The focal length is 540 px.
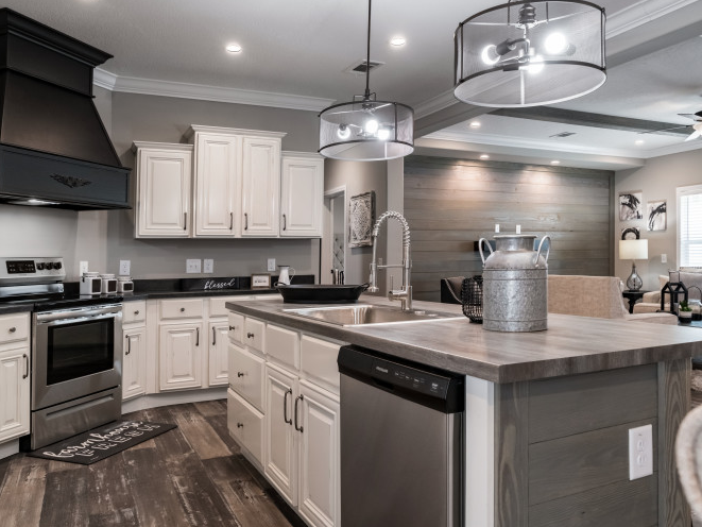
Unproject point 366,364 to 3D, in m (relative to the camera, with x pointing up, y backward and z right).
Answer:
(-0.32, -1.70, 0.05)

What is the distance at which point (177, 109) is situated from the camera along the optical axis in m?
4.88

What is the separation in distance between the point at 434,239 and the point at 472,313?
549 centimetres

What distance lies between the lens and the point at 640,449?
1428 millimetres

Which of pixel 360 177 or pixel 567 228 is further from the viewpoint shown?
pixel 567 228

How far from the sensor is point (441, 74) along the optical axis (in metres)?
4.60

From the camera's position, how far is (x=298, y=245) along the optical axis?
5.33 m

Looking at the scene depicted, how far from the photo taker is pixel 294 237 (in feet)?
16.5

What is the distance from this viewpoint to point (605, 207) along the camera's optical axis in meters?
8.97

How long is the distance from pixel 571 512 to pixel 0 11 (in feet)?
13.4

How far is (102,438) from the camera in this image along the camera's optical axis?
3.52 meters

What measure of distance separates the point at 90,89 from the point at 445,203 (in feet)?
15.7

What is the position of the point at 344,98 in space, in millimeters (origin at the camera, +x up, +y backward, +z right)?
(1614, -5313, -62)

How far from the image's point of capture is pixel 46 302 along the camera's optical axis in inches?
130

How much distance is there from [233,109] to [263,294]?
1.79 meters

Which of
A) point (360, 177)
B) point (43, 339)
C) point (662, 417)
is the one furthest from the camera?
point (360, 177)

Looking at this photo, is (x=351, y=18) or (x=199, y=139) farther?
(x=199, y=139)

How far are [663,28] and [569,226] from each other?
5737 millimetres

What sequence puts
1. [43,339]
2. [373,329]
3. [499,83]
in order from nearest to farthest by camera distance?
[373,329] < [499,83] < [43,339]

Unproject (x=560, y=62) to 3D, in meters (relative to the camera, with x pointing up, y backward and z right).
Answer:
(0.65, -1.76, 0.68)

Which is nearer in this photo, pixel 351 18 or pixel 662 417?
pixel 662 417

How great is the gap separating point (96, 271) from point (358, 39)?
277 centimetres

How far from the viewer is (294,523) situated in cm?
235
